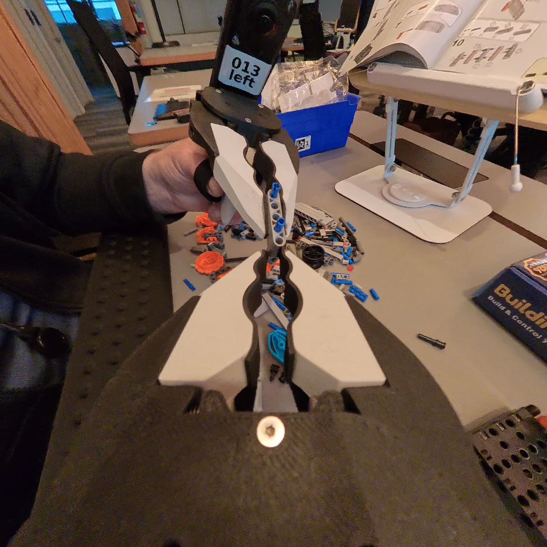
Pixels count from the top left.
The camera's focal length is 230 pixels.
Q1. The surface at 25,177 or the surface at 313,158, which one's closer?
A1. The surface at 25,177 is closer to the camera.

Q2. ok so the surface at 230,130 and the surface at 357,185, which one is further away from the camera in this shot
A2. The surface at 357,185.

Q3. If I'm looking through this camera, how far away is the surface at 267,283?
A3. I'd say 292 millimeters.

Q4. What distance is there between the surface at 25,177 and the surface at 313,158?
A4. Around 508 millimeters.

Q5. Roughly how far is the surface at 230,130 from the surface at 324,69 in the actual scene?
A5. It's about 561 millimeters.

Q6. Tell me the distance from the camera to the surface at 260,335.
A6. Depth: 254 millimeters.

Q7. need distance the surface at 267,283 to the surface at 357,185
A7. Around 299 millimeters, point to point.

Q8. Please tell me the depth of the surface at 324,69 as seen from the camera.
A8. 558 millimeters from the camera.

